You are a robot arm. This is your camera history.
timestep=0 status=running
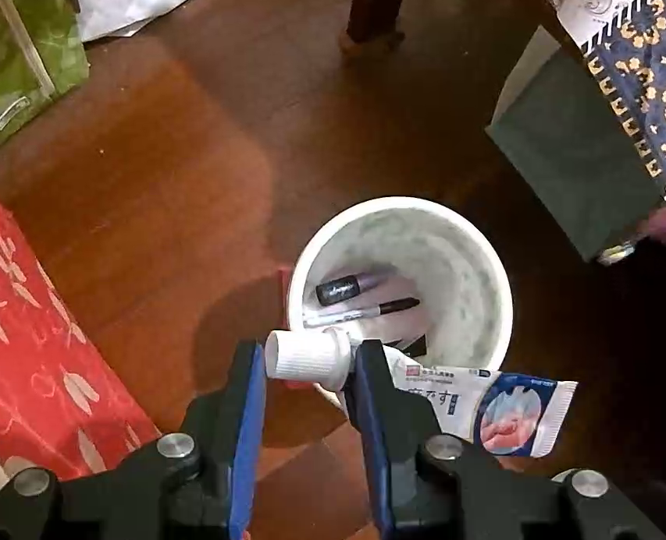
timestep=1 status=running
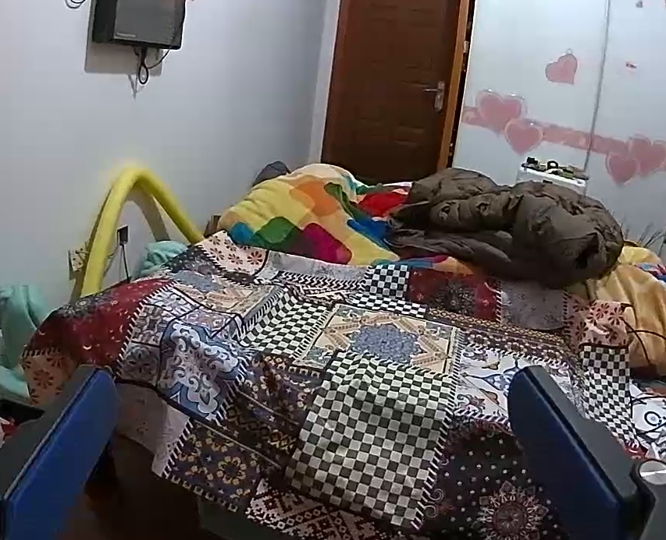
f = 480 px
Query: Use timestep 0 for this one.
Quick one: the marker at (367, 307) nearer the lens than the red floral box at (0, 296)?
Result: no
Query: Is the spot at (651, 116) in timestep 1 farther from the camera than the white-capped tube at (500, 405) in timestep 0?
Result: yes
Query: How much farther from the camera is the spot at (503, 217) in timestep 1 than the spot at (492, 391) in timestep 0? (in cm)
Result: 87.5 cm
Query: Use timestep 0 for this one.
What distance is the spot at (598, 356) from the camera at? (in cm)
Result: 58.8 cm
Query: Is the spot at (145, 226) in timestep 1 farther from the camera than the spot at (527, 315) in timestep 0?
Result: yes
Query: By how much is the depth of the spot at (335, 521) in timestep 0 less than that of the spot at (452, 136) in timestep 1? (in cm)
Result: 204.2 cm
